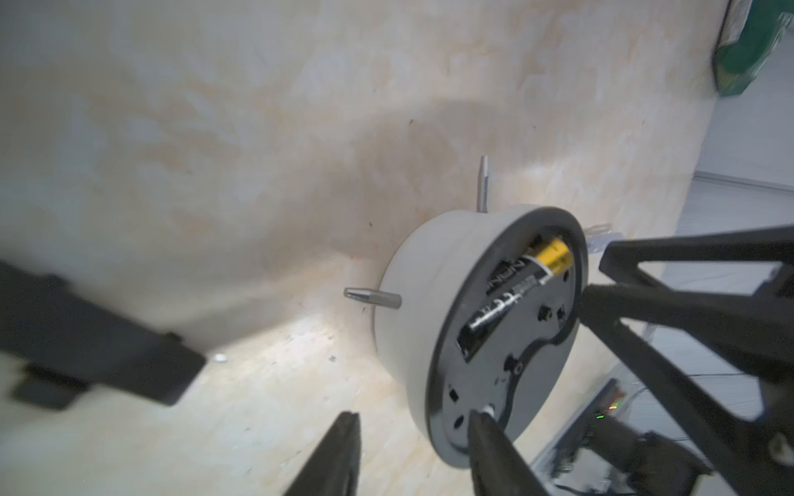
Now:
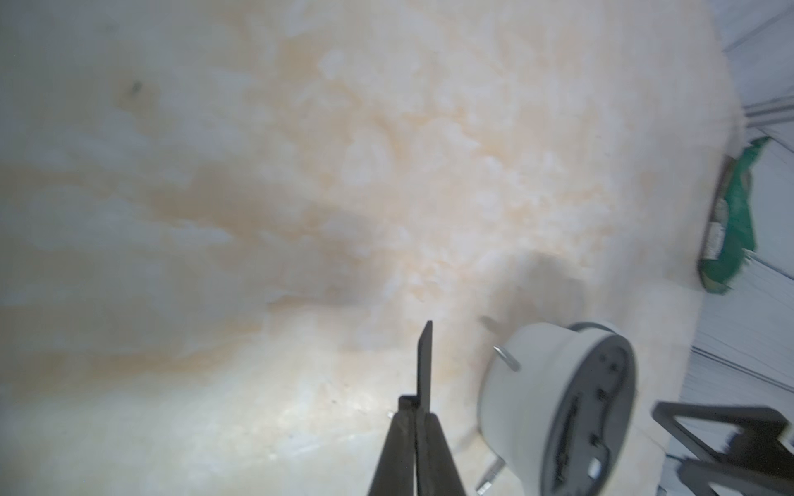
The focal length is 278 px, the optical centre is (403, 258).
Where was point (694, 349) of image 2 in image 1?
[697, 174]
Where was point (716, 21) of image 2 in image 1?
out of view
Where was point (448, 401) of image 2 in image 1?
[329, 312]
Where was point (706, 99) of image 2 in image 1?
out of view
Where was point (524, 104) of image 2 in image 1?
out of view
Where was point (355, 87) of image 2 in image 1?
out of view
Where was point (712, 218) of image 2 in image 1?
out of view
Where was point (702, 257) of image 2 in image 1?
[720, 42]
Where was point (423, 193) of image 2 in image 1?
out of view
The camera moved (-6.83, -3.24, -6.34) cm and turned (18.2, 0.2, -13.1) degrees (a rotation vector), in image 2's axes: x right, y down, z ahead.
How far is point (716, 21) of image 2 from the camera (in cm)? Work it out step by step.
In image 1: out of view, so can't triangulate
Estimated depth ≈ 33.8 cm
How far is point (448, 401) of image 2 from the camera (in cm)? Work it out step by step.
In image 1: (329, 312)
Lens distortion: small, but non-square pixels can throw off triangulation
Estimated depth ≈ 17.1 cm
